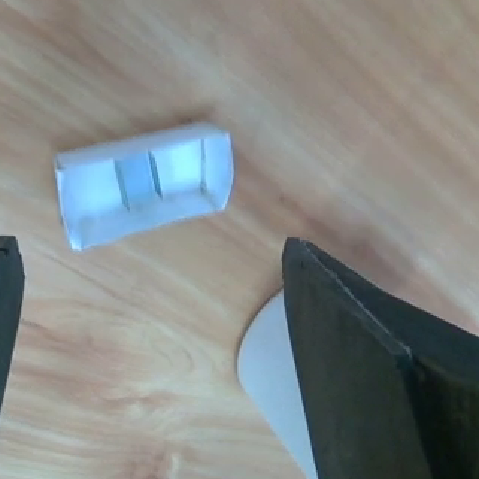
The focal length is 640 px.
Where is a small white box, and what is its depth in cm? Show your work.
Position in the image: (146, 181)
Opposite edges: (60, 204), (231, 163)
Apparent size = √((231 − 60)² + (204 − 163)²) = 176 px
Physical size ≈ 6.0 cm
Depth = focal length × physical size ÷ apparent size = 640 × 6.0 ÷ 176 = 21.8 cm
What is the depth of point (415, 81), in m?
0.25
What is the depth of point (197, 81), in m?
0.22
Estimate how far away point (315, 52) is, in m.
0.23
